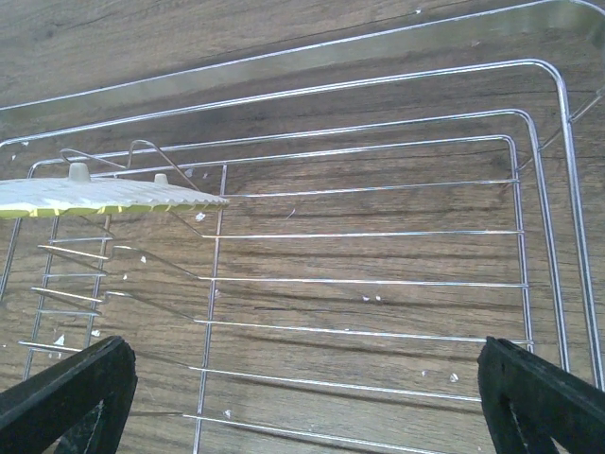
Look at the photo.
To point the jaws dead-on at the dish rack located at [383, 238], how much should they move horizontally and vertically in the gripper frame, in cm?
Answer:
Right by 5.3 centimetres and down by 4.4 centimetres.
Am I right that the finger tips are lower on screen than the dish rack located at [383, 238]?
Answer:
Yes.
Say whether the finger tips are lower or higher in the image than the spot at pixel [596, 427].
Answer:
Higher.
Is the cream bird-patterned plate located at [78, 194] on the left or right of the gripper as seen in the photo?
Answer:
Left.
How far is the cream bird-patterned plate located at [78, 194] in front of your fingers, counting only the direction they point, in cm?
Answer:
7.0 centimetres.
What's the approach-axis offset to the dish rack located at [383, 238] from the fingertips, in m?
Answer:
0.156 metres.
